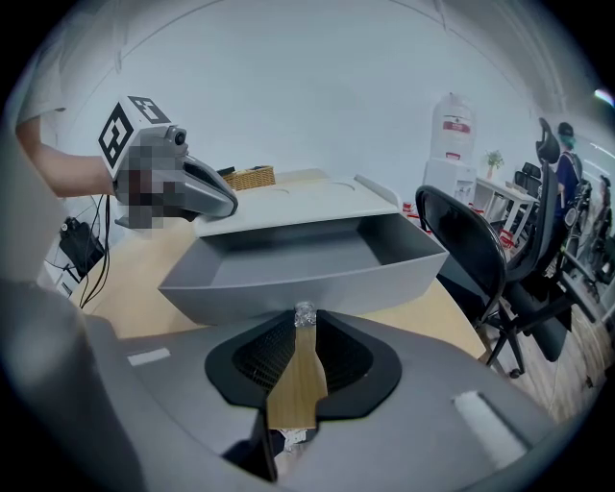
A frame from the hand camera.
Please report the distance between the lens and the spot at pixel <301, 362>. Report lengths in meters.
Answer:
Around 0.100 m
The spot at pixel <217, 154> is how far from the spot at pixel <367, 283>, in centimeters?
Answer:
Around 107.5 cm
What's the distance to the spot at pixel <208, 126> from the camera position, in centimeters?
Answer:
Around 64.0 cm
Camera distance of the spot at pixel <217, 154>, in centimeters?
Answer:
Around 75.2 cm
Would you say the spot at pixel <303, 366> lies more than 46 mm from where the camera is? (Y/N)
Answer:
Y
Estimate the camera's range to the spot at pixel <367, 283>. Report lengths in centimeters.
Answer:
Around 10.8 cm
